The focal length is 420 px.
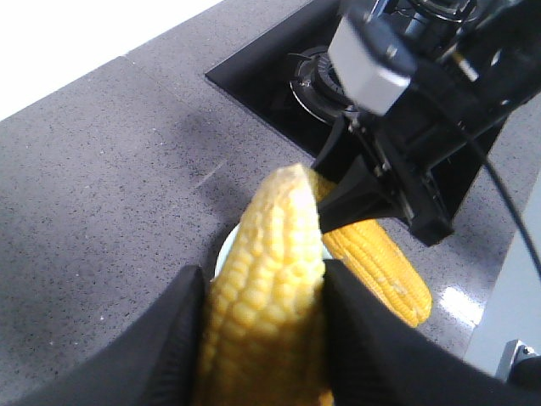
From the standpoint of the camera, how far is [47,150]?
504 mm

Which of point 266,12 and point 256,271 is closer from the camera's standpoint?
point 256,271

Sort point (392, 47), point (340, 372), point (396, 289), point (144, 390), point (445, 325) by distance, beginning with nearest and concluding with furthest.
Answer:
point (144, 390) → point (340, 372) → point (392, 47) → point (396, 289) → point (445, 325)

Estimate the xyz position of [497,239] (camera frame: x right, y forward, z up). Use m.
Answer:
(0.311, 0.592, -0.049)

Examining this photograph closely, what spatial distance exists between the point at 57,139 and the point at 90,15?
162mm

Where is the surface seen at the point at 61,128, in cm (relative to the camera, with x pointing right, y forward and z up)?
(-26.3, 52.4, 9.4)

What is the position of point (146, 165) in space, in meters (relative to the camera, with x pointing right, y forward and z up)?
(-0.156, 0.526, 0.048)

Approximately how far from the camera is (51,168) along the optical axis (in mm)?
493

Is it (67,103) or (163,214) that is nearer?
(163,214)

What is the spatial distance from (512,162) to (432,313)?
32.5 centimetres

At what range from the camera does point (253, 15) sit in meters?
0.739

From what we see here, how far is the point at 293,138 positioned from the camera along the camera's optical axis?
1.971 ft

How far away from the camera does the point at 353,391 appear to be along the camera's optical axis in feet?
0.290

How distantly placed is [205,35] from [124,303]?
1.489 feet

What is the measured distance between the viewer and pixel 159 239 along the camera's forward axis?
0.478 m

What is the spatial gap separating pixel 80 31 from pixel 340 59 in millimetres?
405

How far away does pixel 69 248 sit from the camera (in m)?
0.450

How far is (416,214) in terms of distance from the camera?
0.880 feet

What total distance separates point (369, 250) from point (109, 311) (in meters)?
0.266

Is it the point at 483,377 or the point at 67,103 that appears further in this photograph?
the point at 67,103

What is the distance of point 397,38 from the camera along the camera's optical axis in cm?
24.6

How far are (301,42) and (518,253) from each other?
1.523 ft

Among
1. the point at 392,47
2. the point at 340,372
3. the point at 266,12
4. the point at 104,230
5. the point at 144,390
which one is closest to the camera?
the point at 144,390
